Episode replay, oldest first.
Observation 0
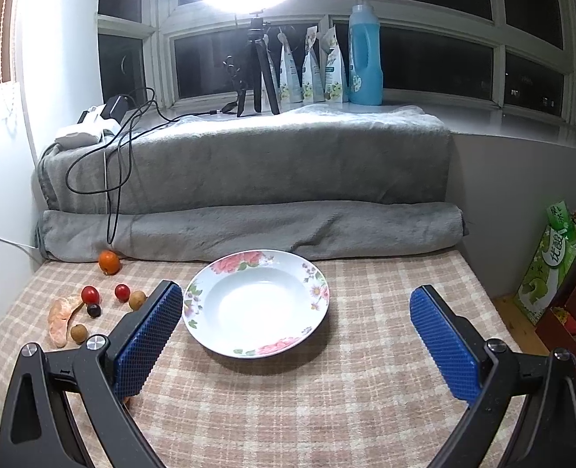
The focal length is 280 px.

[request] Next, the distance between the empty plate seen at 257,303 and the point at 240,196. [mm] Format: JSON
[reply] {"result_mm": 176}
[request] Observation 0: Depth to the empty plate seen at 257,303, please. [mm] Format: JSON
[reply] {"result_mm": 351}
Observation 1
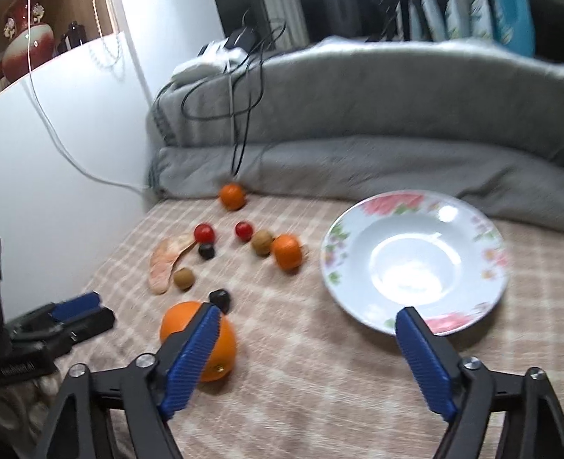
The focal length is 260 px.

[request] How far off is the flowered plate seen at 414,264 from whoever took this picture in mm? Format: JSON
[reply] {"result_mm": 234}
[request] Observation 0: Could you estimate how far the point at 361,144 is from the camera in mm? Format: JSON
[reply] {"result_mm": 381}
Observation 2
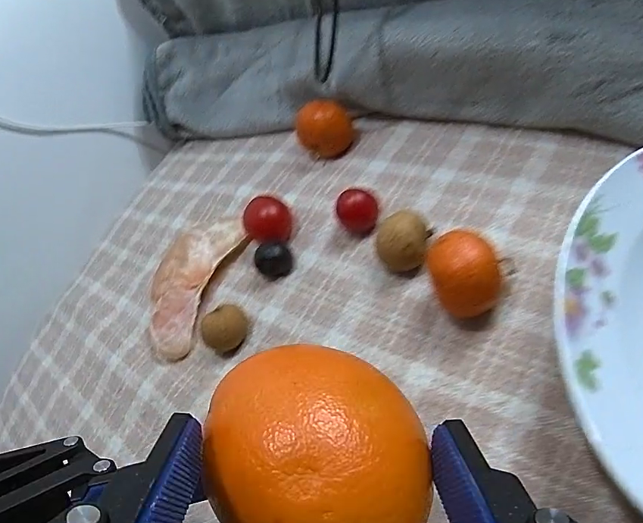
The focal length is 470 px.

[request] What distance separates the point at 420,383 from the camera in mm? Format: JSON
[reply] {"result_mm": 193}
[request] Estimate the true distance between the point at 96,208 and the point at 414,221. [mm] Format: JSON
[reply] {"result_mm": 360}
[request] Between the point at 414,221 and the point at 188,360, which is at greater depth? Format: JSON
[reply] {"result": "point at 188,360"}
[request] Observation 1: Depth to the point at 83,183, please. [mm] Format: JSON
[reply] {"result_mm": 383}
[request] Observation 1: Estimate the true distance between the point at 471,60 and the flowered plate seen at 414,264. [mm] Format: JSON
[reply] {"result_mm": 249}
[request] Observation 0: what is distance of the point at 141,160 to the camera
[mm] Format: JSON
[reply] {"result_mm": 401}
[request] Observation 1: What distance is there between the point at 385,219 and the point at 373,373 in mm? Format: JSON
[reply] {"result_mm": 166}
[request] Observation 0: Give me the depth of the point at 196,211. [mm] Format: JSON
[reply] {"result_mm": 431}
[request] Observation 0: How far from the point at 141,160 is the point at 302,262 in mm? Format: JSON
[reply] {"result_mm": 309}
